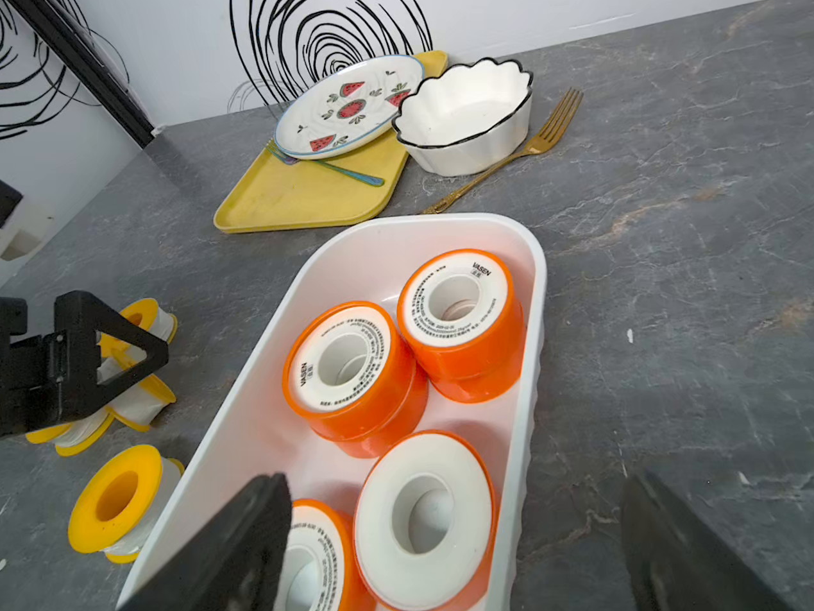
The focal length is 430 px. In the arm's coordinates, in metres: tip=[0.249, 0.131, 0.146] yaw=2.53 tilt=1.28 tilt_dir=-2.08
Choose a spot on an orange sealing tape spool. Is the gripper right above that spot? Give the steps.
Orange sealing tape spool: at (460, 307)
Spot straight below the gripper: (561, 609)
Error right in the image ≈ -0.029 m
Error up in the image ≈ 0.127 m
Image right, in the arm's axes = (cos(yaw), sin(yaw)) = (cos(2.53), sin(2.53)) = (-0.819, 0.574)
Image up, in the arm's axes = (-sin(yaw), cos(yaw)) = (-0.574, -0.819)
Move = error right × image right + error up × image up = -0.029 × (-0.819, 0.574) + 0.127 × (-0.574, -0.819) = (-0.049, -0.121) m
New position = tip + move = (0.249, 0.131) + (-0.049, -0.121) = (0.200, 0.010) m
Length of the move = √((-0.049)² + (-0.121)²) = 0.131 m
Lined up (within 0.02 m)? 0.131 ≥ 0.02, so no
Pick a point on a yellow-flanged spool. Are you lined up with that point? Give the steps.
Yellow-flanged spool: at (126, 495)
Spot straight below the gripper: (561, 609)
Error right in the image ≈ -0.267 m
Error up in the image ≈ 0.063 m
Image right, in the arm's axes = (cos(yaw), sin(yaw)) = (cos(2.53), sin(2.53)) = (-0.819, 0.574)
Image up, in the arm's axes = (-sin(yaw), cos(yaw)) = (-0.574, -0.819)
Move = error right × image right + error up × image up = -0.267 × (-0.819, 0.574) + 0.063 × (-0.574, -0.819) = (0.183, -0.205) m
New position = tip + move = (0.249, 0.131) + (0.183, -0.205) = (0.432, -0.074) m
Length of the move = √(0.183² + (-0.205)²) = 0.275 m
Lined up (within 0.02 m)? 0.275 ≥ 0.02, so no
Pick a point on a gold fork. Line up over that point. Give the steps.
Gold fork: at (562, 115)
Spot straight below the gripper: (561, 609)
Error right in the image ≈ 0.065 m
Error up in the image ≈ 0.352 m
Image right, in the arm's axes = (cos(yaw), sin(yaw)) = (cos(2.53), sin(2.53)) = (-0.819, 0.574)
Image up, in the arm's axes = (-sin(yaw), cos(yaw)) = (-0.574, -0.819)
Move = error right × image right + error up × image up = 0.065 × (-0.819, 0.574) + 0.352 × (-0.574, -0.819) = (-0.255, -0.251) m
New position = tip + move = (0.249, 0.131) + (-0.255, -0.251) = (-0.006, -0.120) m
Length of the move = √((-0.255)² + (-0.251)²) = 0.358 m
Lined up before moving (within 0.02 m)? 0.358 ≥ 0.02, so no
